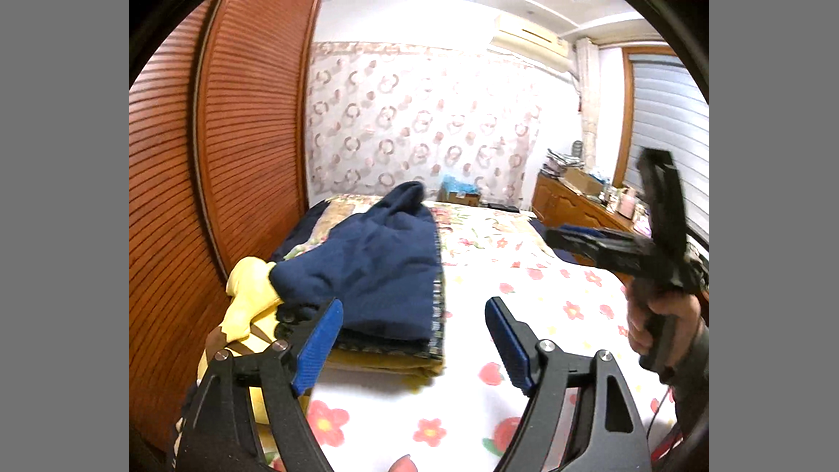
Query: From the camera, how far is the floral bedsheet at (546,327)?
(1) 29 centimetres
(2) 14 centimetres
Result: 1
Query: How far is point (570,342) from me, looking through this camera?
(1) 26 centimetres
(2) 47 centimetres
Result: 1
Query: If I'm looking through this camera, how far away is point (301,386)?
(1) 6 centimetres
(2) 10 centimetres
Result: 1
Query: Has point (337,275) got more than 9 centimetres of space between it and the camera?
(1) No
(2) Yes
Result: 2
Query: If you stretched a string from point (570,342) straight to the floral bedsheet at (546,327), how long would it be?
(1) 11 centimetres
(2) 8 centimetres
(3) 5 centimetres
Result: 3
